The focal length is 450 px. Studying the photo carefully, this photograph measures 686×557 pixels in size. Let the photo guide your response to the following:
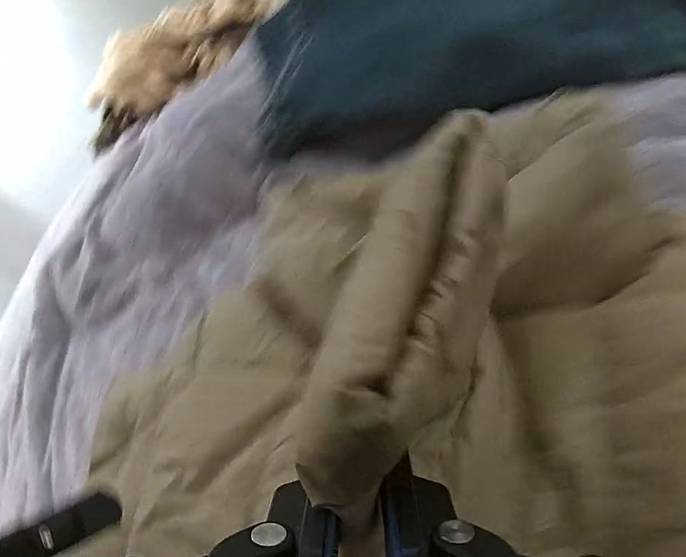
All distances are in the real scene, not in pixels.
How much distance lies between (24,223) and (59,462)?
1.49 meters

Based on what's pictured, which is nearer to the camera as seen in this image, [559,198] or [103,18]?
[559,198]

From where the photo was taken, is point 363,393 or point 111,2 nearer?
point 363,393

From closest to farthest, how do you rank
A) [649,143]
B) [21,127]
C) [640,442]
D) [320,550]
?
[320,550] < [640,442] < [649,143] < [21,127]

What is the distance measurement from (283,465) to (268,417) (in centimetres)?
3.1

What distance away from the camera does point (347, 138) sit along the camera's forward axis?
41.9 centimetres

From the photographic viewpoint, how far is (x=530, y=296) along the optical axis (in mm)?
190

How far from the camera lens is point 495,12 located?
32.7 centimetres

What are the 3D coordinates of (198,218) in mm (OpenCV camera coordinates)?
(-173, -74, 512)

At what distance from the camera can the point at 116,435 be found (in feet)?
0.93

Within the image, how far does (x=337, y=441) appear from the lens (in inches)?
3.02

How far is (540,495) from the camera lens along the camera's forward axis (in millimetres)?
137

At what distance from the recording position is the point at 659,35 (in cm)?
27.4

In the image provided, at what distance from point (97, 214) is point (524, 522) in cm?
63.8

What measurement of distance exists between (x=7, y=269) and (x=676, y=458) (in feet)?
6.19

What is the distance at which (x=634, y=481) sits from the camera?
118 mm

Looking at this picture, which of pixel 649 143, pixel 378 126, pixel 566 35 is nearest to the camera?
pixel 649 143

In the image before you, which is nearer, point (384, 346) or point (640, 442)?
point (384, 346)

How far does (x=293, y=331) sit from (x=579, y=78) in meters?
0.31

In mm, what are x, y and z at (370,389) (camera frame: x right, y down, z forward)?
(5, 20, 79)

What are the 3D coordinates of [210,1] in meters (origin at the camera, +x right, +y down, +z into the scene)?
(-0.354, -0.753, 0.992)

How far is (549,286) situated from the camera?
18.5 centimetres

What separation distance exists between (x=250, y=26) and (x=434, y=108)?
79.8 centimetres
